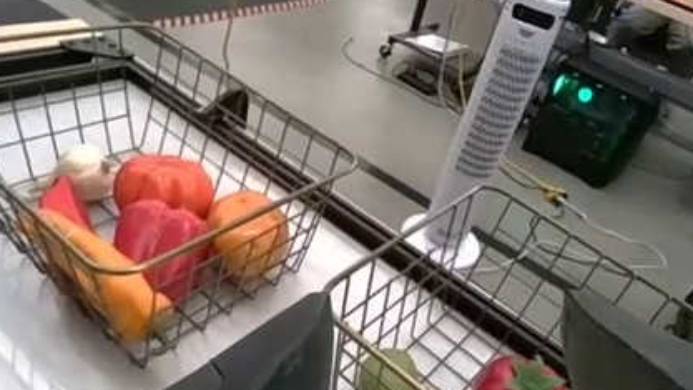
Q1. Pixel <191, 256> is how far from the camera? Answer in metres. Leave out the unit.
A1. 0.42

Q2. Pixel <595, 32> is how far from the camera? Answer in metres. Leave out the unit.
A2. 2.66

Q3. Pixel <427, 117> is how far from the camera? Answer in metres. Leave out the unit.
A3. 3.02

Q4. Pixel <570, 273> is how far from the camera? Answer in metres. Leave out the unit.
A4. 1.94

Q5. Pixel <437, 121> is how far from the camera? Answer in metres. Leave out the unit.
A5. 2.99

